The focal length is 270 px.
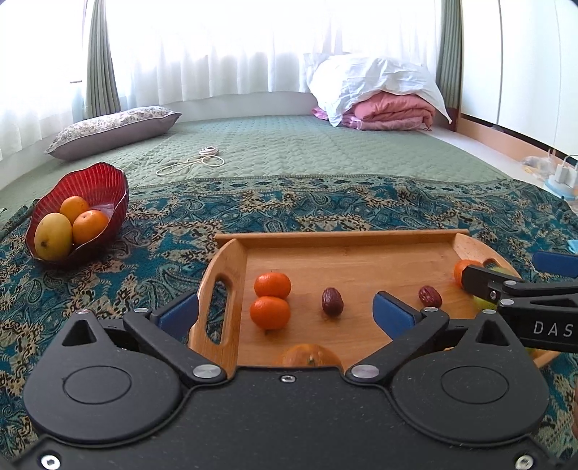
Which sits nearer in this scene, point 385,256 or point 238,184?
point 385,256

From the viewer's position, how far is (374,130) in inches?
48.38

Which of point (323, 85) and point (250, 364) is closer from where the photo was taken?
point (250, 364)

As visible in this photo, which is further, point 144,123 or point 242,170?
point 144,123

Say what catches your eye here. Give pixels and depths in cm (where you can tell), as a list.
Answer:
- orange (310,355): 16.6 cm
- bag (539,162)
- wooden tray (346,249): 35.1 cm
- floral pillow (115,130): 99.0 cm
- red bowl (97,184): 41.6 cm
- white cable (198,159)

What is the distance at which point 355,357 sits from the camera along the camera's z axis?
21.2 centimetres

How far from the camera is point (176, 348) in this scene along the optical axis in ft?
0.225

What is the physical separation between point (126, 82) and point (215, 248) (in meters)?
1.607

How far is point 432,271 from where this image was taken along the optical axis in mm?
308

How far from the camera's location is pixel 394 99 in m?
1.168

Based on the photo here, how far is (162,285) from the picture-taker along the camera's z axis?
28.7cm

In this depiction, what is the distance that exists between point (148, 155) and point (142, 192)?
1.257ft

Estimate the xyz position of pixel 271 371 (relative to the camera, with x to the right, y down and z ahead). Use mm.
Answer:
(-4, 36, 62)

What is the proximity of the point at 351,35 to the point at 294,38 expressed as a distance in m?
0.354

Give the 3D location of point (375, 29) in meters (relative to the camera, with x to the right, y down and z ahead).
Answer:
(0.554, -1.243, 1.282)

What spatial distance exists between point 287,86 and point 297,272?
144.1cm

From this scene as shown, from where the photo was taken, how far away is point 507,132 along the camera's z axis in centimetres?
101.4

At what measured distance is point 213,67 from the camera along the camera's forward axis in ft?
4.420
